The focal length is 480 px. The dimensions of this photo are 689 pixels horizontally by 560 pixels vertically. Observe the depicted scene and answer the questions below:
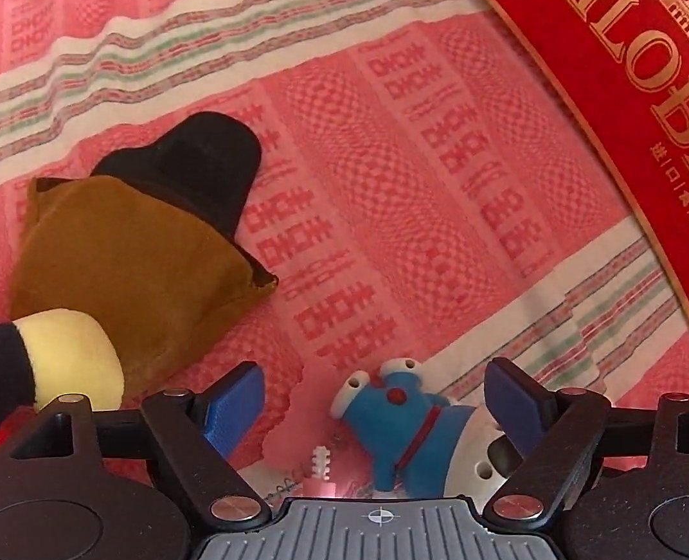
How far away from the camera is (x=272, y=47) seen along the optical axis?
25.2 centimetres

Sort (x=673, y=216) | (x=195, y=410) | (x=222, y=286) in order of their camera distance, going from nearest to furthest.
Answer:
1. (x=195, y=410)
2. (x=222, y=286)
3. (x=673, y=216)

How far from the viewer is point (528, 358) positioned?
0.720 feet

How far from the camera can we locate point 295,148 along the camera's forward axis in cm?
23.6

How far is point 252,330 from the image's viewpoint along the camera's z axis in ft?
0.675

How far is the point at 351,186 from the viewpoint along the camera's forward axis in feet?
0.769

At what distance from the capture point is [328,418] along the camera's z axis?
19.8 cm

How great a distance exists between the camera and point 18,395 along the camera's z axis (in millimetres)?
114

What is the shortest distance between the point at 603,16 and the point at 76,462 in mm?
296

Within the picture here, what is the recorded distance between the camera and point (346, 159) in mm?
237

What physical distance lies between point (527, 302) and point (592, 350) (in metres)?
0.047

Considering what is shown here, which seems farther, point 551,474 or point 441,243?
point 441,243

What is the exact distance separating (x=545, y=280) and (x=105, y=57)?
26.5cm

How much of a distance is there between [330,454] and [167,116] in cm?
18.2

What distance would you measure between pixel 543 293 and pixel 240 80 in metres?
0.193

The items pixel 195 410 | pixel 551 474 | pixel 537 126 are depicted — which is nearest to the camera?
pixel 551 474

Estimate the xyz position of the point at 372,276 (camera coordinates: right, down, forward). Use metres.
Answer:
(0.013, -0.002, 0.222)

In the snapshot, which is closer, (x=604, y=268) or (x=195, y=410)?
(x=195, y=410)

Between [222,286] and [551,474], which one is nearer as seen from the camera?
[551,474]

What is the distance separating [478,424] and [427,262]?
0.088 meters

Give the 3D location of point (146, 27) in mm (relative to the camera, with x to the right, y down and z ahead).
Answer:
(-120, -147, 239)

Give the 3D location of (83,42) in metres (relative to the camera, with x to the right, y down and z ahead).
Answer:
(-0.155, -0.135, 0.225)

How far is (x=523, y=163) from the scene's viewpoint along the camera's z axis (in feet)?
0.834
